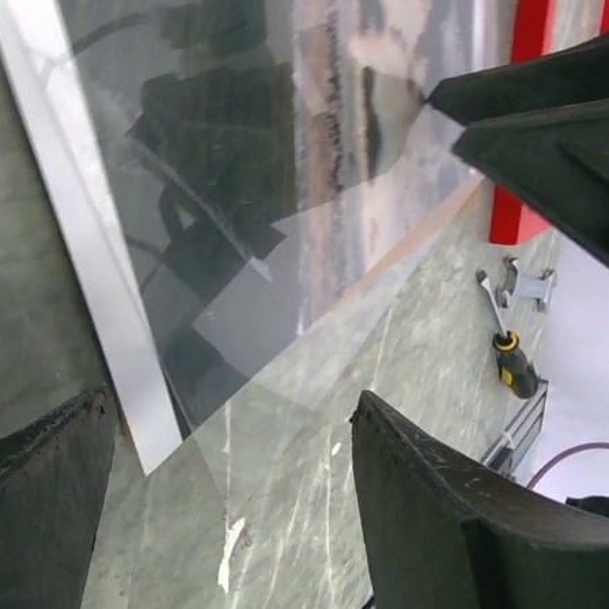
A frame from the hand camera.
Q: How far forward must the end effector still travel before its fingertips draw even with the screwdriver at pixel (515, 370) in cm? A rough figure will do.
A: Measured along the approach axis, the fingertips are short of the screwdriver at pixel (515, 370) by 22 cm.
Q: so is the screwdriver at pixel (515, 370) left of the tool tip or what
A: nope
